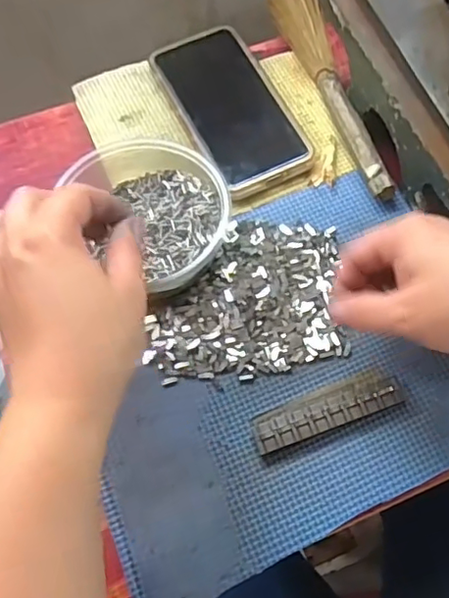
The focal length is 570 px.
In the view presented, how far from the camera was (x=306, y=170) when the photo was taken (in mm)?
449

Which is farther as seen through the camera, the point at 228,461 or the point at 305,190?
the point at 305,190

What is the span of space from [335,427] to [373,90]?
9.54 inches

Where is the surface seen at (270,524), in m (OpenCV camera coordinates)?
(0.027, 0.136, 0.327)

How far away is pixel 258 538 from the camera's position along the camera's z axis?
325 mm

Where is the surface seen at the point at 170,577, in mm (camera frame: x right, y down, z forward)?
(-32, 164, 324)

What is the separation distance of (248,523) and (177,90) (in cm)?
33.8

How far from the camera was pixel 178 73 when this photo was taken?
498mm

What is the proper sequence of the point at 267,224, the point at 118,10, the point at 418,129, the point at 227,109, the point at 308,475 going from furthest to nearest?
the point at 118,10
the point at 227,109
the point at 267,224
the point at 418,129
the point at 308,475

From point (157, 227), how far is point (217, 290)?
0.059m

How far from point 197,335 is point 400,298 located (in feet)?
0.482

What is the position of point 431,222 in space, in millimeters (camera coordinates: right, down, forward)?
(108, -39, 290)

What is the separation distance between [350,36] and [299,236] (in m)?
0.148

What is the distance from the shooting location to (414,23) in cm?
40.0

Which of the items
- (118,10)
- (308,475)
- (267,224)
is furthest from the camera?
(118,10)

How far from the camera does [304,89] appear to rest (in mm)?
493

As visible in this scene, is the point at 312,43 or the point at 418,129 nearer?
the point at 418,129

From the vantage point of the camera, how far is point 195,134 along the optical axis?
18.44 inches

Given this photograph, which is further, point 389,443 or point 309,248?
point 309,248

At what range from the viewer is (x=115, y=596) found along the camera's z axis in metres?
0.331

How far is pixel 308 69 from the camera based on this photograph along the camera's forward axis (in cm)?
49.3

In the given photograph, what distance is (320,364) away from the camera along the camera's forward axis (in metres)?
0.373

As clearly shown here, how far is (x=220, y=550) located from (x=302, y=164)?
0.283 metres
